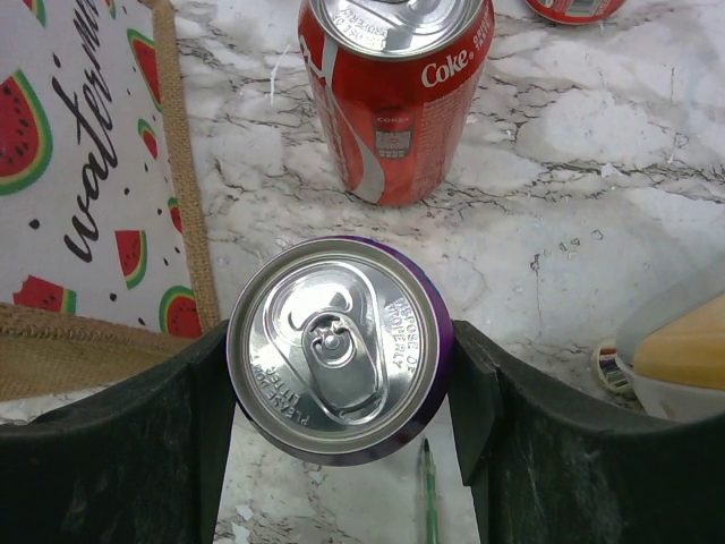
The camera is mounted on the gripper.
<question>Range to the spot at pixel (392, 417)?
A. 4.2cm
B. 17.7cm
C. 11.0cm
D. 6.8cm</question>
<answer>C. 11.0cm</answer>
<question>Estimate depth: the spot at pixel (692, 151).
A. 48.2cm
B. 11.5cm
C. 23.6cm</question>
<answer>C. 23.6cm</answer>
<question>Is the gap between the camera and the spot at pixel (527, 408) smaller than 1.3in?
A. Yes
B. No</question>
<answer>B. No</answer>
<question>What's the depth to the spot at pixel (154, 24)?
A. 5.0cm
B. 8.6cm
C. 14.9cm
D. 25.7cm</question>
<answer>D. 25.7cm</answer>
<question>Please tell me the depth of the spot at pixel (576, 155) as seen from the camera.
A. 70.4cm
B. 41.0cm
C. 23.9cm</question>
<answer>C. 23.9cm</answer>
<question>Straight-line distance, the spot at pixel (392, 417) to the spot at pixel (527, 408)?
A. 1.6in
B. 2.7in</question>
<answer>A. 1.6in</answer>
